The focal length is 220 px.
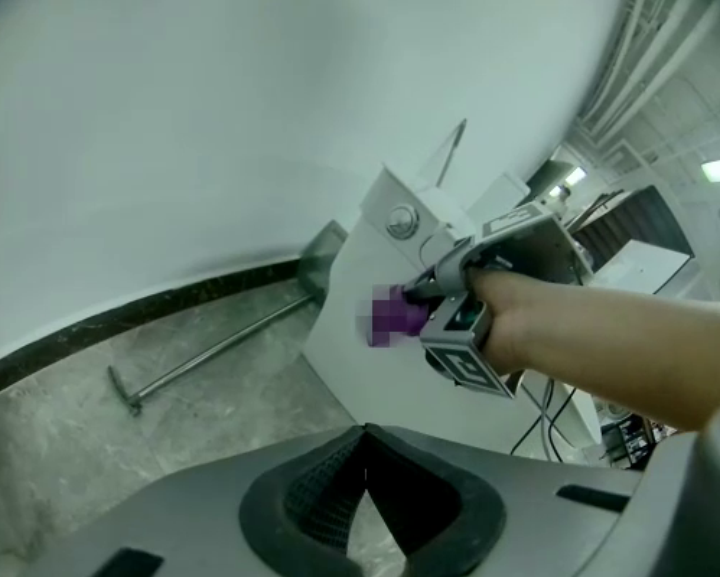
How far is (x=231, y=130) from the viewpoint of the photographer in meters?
0.304

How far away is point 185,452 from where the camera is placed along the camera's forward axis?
0.947 feet

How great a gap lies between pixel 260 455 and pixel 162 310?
584 mm

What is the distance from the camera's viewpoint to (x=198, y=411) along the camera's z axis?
1.175 ft

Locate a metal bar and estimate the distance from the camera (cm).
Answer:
[198,359], 42.9 cm

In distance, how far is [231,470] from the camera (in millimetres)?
53

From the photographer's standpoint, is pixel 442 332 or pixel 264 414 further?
pixel 264 414

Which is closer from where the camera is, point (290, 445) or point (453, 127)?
point (290, 445)

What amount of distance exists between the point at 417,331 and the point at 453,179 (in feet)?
3.767

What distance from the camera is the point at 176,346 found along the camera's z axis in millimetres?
421

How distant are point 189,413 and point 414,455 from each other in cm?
51.7

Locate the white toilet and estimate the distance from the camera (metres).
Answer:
[348,354], 0.467 metres

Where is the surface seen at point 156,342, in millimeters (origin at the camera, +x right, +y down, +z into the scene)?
(-490, 115, 397)

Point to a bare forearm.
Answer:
(611, 354)

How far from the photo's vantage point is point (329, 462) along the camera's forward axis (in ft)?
0.216

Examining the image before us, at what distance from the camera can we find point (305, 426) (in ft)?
1.520

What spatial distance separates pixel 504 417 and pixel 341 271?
387 millimetres

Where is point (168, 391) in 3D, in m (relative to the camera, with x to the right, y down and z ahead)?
(-0.421, 0.213, 0.347)

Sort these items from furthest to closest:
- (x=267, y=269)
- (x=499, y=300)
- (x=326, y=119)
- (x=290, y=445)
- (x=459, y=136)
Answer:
1. (x=459, y=136)
2. (x=267, y=269)
3. (x=326, y=119)
4. (x=499, y=300)
5. (x=290, y=445)

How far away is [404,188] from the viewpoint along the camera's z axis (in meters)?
0.291
